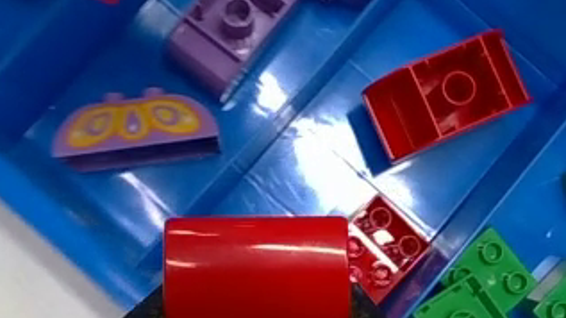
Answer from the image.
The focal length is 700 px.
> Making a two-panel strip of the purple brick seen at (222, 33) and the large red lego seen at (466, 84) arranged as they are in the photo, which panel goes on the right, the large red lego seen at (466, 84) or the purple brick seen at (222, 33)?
The large red lego.
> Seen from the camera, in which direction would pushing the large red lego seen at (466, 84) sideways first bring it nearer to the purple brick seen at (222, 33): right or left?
Left.
